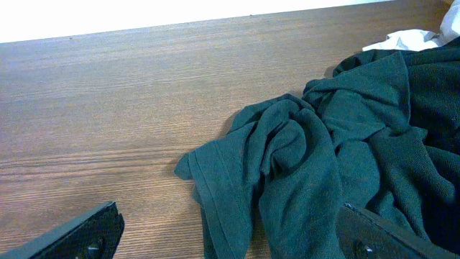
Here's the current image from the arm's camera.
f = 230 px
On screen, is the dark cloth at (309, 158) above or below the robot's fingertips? above
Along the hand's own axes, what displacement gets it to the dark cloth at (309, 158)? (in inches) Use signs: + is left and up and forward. (-2.5, -1.0, 3.3)
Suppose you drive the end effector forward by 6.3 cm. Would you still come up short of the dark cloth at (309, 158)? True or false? true
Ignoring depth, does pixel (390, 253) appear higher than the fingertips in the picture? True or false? false
